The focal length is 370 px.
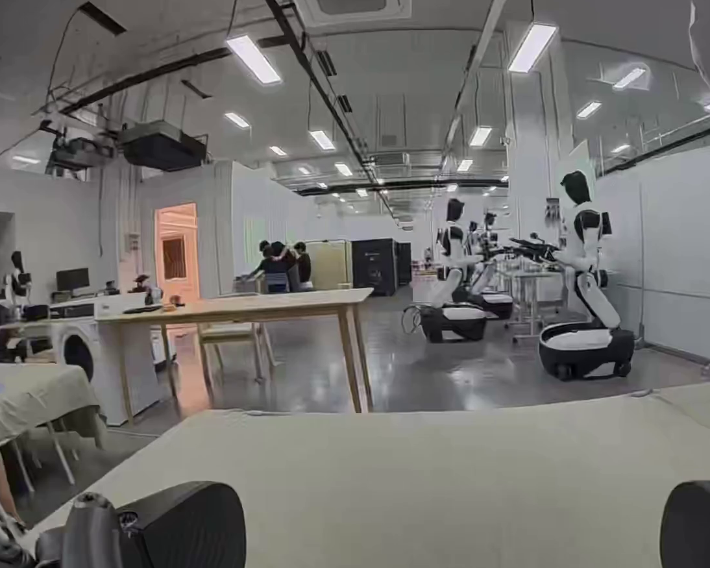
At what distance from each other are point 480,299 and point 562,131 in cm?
343.0

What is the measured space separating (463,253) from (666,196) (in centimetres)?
210.9

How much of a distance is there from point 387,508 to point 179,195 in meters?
7.83

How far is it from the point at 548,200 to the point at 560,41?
122.66 inches

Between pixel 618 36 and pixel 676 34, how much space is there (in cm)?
110.4

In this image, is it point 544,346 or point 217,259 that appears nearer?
point 544,346

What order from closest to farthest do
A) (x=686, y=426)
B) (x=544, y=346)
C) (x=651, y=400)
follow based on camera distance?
1. (x=686, y=426)
2. (x=651, y=400)
3. (x=544, y=346)

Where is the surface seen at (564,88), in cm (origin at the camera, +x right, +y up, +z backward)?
(341.3, 353.9, -513.3)

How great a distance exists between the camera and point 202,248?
7.12 metres

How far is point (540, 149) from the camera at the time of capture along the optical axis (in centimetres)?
535.6

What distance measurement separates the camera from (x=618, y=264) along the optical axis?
9.916 feet

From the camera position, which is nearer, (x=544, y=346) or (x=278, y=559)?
(x=278, y=559)

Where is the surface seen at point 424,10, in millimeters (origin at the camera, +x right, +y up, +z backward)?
(793, 4348, -4776)

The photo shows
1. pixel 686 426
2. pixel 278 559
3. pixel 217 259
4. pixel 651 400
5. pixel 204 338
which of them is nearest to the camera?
pixel 278 559

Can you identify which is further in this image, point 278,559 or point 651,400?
point 651,400

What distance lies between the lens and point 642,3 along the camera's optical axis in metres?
3.29

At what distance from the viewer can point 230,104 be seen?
7.87 metres

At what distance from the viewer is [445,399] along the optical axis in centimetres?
234.0

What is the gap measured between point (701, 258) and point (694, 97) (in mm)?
7037

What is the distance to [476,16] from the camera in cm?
478.3

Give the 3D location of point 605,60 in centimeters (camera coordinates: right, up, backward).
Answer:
(450.5, 457.0, -518.6)

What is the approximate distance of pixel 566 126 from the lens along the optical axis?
5198 mm

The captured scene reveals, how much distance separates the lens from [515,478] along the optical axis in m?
0.66
